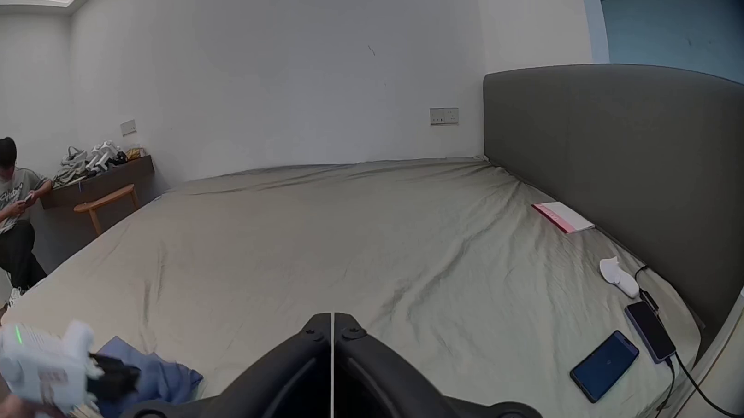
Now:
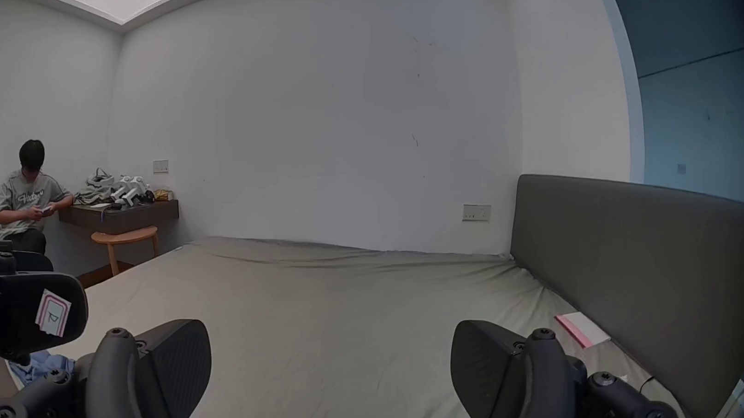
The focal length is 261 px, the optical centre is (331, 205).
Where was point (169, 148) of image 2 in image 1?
[133, 107]
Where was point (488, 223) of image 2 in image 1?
[458, 125]
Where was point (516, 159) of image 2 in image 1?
[477, 61]
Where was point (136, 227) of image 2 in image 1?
[114, 189]
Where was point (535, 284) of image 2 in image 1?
[511, 179]
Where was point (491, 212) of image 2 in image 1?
[459, 114]
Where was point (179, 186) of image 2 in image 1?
[149, 142]
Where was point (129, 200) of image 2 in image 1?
[103, 165]
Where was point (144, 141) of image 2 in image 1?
[109, 108]
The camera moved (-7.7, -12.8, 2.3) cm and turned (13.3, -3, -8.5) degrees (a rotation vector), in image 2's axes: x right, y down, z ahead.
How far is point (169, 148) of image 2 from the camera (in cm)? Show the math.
Same point in image 1: (133, 107)
Lens distortion: too large to triangulate
Estimated depth ≈ 164.6 cm
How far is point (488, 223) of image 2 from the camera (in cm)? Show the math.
Same point in image 1: (458, 125)
Lens distortion: too large to triangulate
Estimated depth ≈ 134.8 cm
